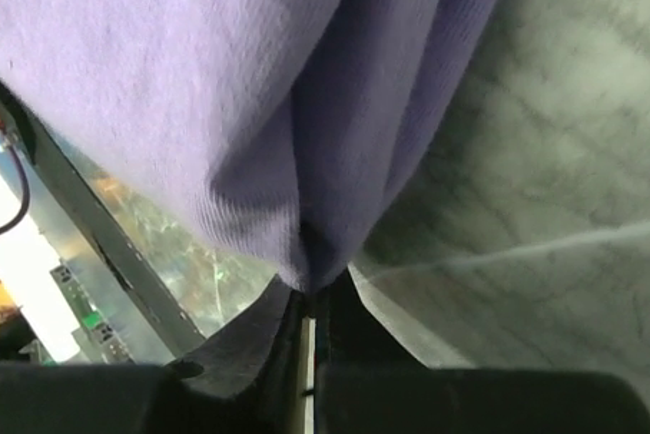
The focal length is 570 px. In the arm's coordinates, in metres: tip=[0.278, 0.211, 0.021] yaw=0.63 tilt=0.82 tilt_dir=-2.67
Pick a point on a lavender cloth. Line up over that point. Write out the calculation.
Lavender cloth: pixel (246, 29)
Going straight down, the gripper lands at: (340, 247)
Gap right in the picture: about 0.015 m, ignoring height (the point only appears left of the landing spot because of the viewpoint)
Gap up in the picture: about 0.080 m
Picture right, in the arm's axes = (cos(yaw), sin(yaw)) = (cos(0.63), sin(0.63)) = (0.808, 0.589)
Picture up, in the arm's axes = (-sin(yaw), cos(yaw)) = (-0.589, 0.808)
Move = gap right * picture right + gap up * picture up = 0.015 * (0.808, 0.589) + 0.080 * (-0.589, 0.808) = (-0.035, 0.073) m
Goal = tip + move = (0.278, 0.211) + (-0.035, 0.073) = (0.243, 0.284) m
Distance to move = sqrt((-0.035)^2 + 0.073^2) = 0.081 m
Lined up before the move (within 0.02 m)? 0.081 >= 0.02, so no
